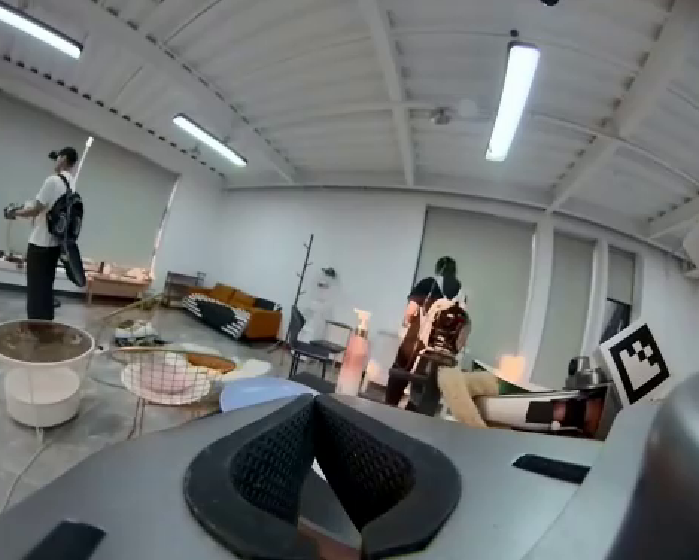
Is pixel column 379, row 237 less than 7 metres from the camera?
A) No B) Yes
B
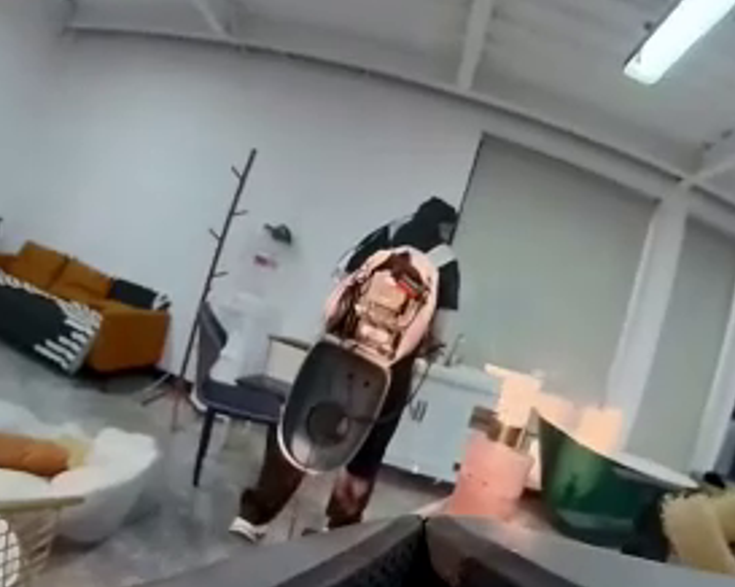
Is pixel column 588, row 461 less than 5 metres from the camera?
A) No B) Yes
B
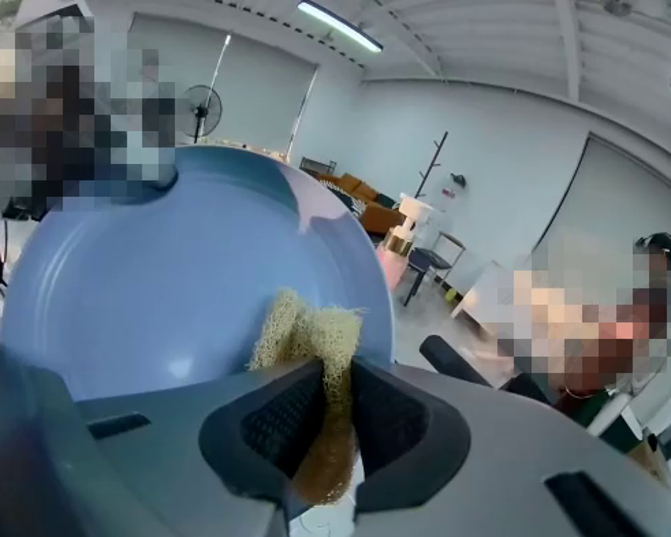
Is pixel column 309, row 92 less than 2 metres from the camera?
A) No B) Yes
A
